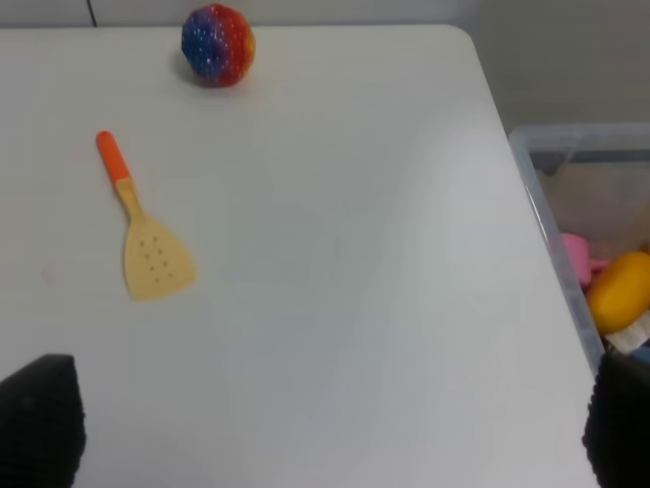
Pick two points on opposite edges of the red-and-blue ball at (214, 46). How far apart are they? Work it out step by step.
True size ≈ 6.1 cm
Edge pixels: (188, 60), (250, 29)
Apparent size = sqrt((250 - 188)^2 + (60 - 29)^2) = 69 px
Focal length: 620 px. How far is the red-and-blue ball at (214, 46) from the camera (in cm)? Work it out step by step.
Depth = focal length * true size / apparent size = 620 * 6.1 / 69 = 54.8 cm
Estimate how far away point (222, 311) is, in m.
0.454
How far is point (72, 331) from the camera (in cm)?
43.6
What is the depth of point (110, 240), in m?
0.482
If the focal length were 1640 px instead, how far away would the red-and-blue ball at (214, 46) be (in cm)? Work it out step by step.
Depth = focal length * true size / apparent size = 1640 * 6.1 / 69 = 145.0 cm
